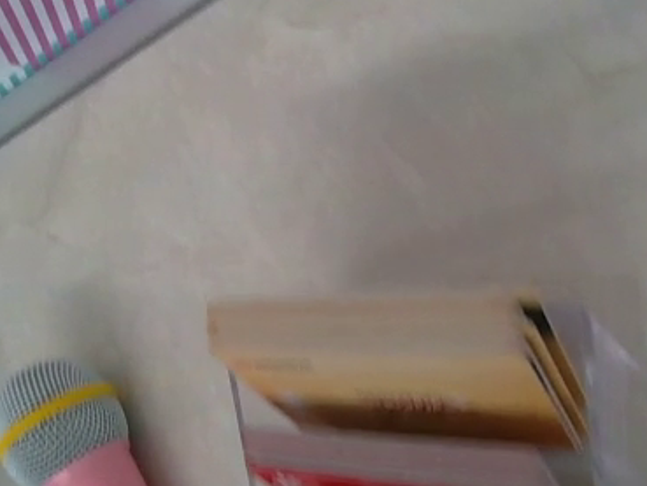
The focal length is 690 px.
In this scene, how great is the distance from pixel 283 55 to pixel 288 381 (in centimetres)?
13.9

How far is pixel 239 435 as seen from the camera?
0.894ft

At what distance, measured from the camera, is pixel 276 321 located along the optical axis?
0.169 meters

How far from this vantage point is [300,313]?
16.5cm

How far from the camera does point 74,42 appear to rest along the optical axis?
1.124 feet

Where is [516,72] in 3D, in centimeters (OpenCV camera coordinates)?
(6.0, -5.3, 21.4)

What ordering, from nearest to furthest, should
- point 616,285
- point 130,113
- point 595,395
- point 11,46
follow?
1. point 595,395
2. point 616,285
3. point 130,113
4. point 11,46

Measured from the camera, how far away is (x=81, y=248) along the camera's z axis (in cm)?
33.0

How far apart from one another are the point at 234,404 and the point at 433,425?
12.6 cm

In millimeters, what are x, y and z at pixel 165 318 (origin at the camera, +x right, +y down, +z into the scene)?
(-67, 32, 298)

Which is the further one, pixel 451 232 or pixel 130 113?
pixel 130 113

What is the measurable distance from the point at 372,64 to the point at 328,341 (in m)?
0.121

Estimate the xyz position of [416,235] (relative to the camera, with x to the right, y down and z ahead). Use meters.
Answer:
(0.032, -0.002, 0.232)

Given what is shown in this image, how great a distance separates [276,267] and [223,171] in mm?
47

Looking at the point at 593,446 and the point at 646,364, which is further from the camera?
the point at 646,364

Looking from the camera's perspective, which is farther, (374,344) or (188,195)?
(188,195)

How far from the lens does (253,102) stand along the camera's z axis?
274mm

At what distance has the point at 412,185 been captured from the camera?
0.233 metres

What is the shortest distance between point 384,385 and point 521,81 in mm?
109

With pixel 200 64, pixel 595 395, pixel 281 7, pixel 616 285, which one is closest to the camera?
pixel 595 395

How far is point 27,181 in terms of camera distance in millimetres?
354

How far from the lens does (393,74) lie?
23.9cm

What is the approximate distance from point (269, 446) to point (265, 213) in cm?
10.9
